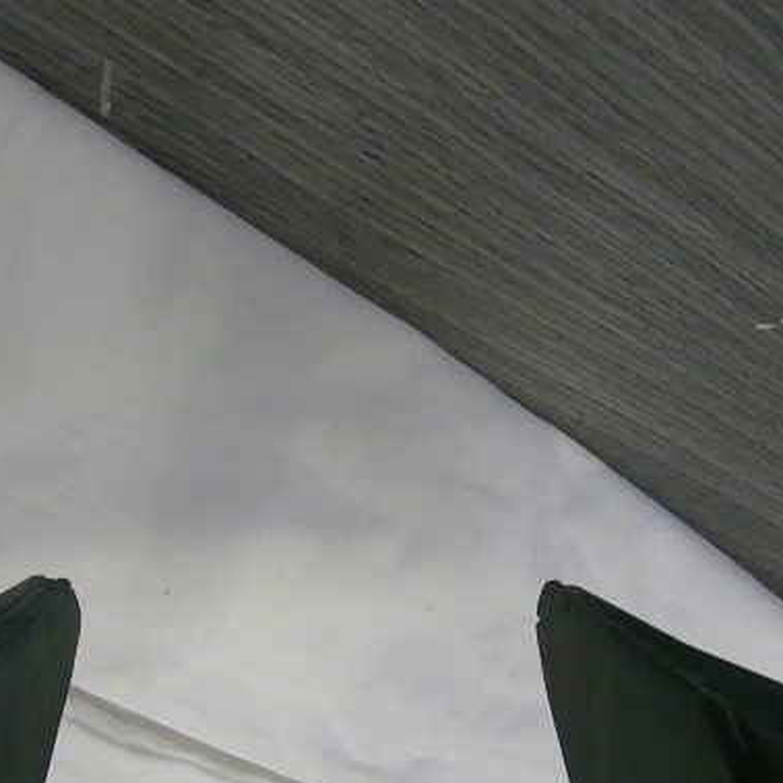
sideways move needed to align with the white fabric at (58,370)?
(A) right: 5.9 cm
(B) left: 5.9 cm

(B) left: 5.9 cm

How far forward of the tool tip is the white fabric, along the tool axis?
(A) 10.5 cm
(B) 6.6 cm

(B) 6.6 cm

